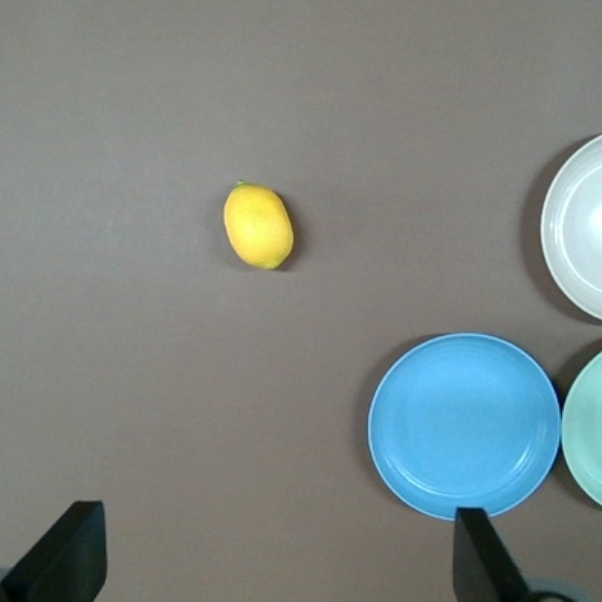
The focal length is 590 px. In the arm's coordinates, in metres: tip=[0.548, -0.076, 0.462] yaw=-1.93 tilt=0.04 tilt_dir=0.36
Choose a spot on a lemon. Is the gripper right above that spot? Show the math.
Lemon: at (257, 220)
Where the gripper would land: (321, 346)
Offset right in the image ≈ -0.056 m
Offset up in the image ≈ 0.125 m
Image right, in the arm's axes = (cos(yaw), sin(yaw)) = (cos(-1.93), sin(-1.93)) = (-0.352, -0.936)
Image up, in the arm's axes = (-sin(yaw), cos(yaw)) = (0.936, -0.352)
Move = offset right × image right + offset up × image up = -0.056 × (-0.352, -0.936) + 0.125 × (0.936, -0.352) = (0.137, 0.008) m
Goal = tip + move = (0.548, -0.076) + (0.137, 0.008) = (0.685, -0.068) m
Distance to move = √(0.137² + 0.008²) = 0.137 m
Lined up (within 0.02 m)? 0.137 ≥ 0.02, so no
